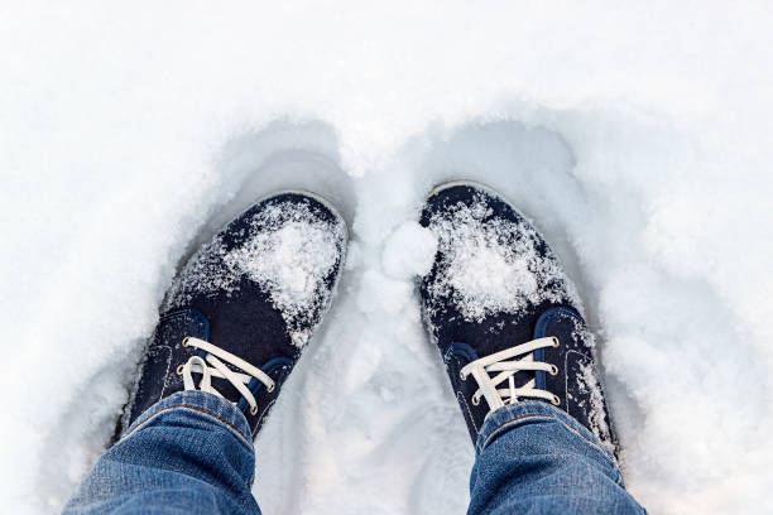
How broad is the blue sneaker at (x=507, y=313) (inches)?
Around 3.8 in, I'd say.
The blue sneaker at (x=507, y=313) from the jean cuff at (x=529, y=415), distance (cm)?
The distance is about 7.3 cm.
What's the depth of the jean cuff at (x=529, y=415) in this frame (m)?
0.471 m.
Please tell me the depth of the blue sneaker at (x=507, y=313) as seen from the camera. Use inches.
Close to 20.2 in.
